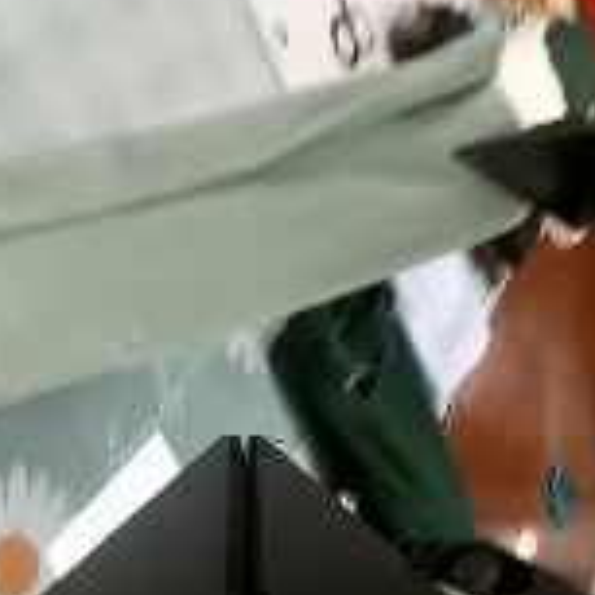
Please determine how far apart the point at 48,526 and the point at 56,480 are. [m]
0.03 m
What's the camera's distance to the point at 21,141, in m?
0.58 m
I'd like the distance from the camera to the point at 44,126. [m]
0.59 m
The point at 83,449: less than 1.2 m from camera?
yes
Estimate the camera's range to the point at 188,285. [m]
0.62 m
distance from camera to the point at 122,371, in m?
0.62 m
